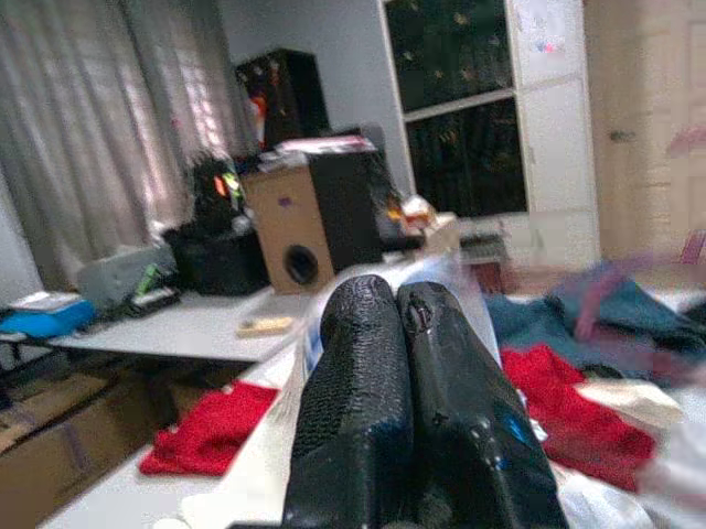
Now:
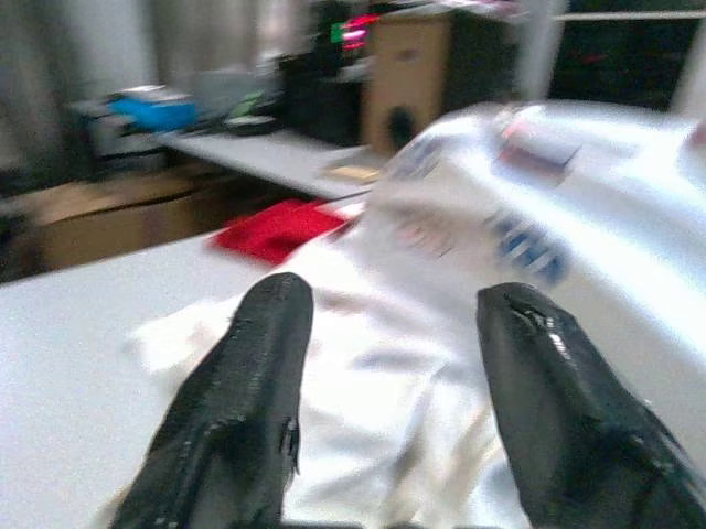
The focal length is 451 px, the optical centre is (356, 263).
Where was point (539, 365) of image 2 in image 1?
on the gripper
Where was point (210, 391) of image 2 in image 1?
on the gripper
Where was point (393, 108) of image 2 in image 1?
[286, 249]
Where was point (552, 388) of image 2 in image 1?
on the gripper
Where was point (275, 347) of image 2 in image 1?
on the gripper
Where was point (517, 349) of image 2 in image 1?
on the gripper
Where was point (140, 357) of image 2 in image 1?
out of view
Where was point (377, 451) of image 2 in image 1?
out of view
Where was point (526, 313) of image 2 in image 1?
on the gripper
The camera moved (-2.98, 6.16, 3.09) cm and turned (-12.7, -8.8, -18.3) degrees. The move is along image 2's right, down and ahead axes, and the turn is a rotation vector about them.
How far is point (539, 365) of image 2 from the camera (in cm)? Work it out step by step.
Same point in image 1: it moves with the camera, so can't triangulate
Depth by eye: about 7.0 cm
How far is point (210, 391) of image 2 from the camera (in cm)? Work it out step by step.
Same point in image 1: it moves with the camera, so can't triangulate
Depth by eye: about 6.2 cm
